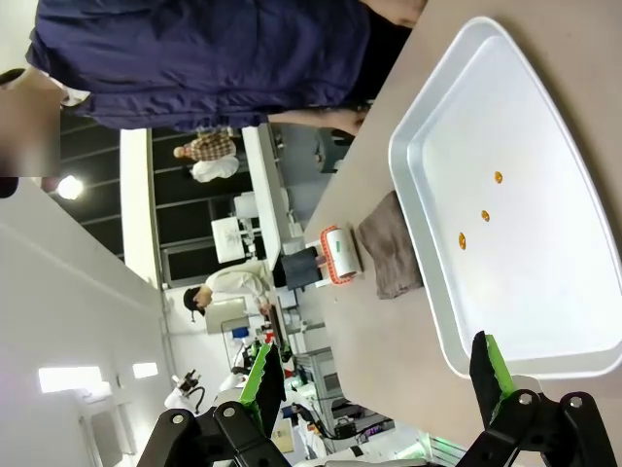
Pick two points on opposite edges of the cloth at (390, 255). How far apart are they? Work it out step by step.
Physical size ≈ 16.1 cm
Endpoints: (375, 209), (403, 294)
Size in pixels = √((403 - 375)² + (294 - 209)²) = 89 px
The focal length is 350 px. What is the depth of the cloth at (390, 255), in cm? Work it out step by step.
Distance from the camera = focal length · physical size / size in pixels = 350 · 16.1 / 89 = 63.3 cm
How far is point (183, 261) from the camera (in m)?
5.916
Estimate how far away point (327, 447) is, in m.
2.152
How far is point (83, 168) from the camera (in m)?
5.129
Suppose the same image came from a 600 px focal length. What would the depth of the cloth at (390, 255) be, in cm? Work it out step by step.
Distance from the camera = focal length · physical size / size in pixels = 600 · 16.1 / 89 = 108.5 cm
